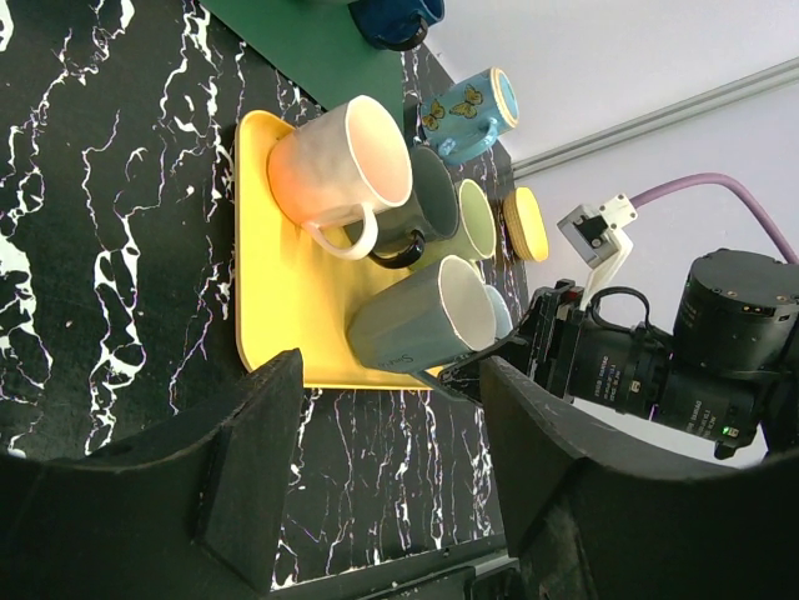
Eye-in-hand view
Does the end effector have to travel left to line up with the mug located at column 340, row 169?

Yep.

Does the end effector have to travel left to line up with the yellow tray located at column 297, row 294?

Yep.

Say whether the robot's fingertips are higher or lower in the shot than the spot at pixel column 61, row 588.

Higher.

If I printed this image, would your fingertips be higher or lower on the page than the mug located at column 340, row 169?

Lower.

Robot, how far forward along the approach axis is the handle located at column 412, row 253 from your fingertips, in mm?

220

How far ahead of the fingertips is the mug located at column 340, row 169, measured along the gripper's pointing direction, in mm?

219

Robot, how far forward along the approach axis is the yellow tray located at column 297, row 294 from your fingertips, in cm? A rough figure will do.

18

